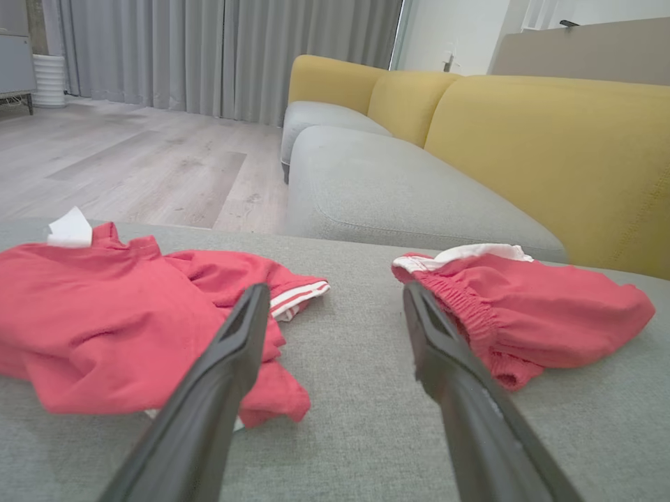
Query: how far away is point (269, 159) from the camera in this shot
Give it in centimetres. Round it.
Result: Approx. 223 centimetres.
Query: From the camera's point of view, which is nearer: point (531, 306) or point (185, 148)?
Result: Point (531, 306).
Query: Which is the more faraway one, point (421, 169) or point (635, 404)?
Result: Point (421, 169).
Query: What's the depth of point (489, 68) in this frame? Give it in centimetres. Round it.
Result: Approx. 170 centimetres.
Query: Range to point (551, 376)? Give it in centimetres. Round it.
Result: Approx. 25 centimetres.
Query: Report the point-to-point distance between point (269, 159) and point (185, 148). Give it in centimetres. Round it.
Result: Approx. 50 centimetres.
